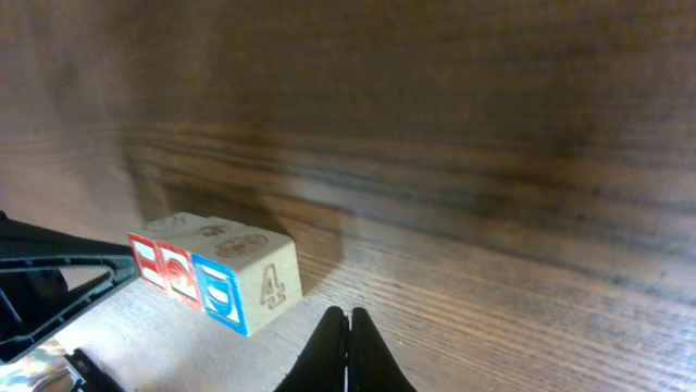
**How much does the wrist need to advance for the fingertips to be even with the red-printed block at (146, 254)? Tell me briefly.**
That'd be 6.8cm.

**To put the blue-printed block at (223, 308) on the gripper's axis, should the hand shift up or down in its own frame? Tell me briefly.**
Move down.

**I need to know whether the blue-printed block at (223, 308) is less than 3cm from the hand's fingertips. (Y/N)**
N

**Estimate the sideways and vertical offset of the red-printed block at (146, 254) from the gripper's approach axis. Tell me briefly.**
Move the gripper 9.5cm left and 2.4cm down.

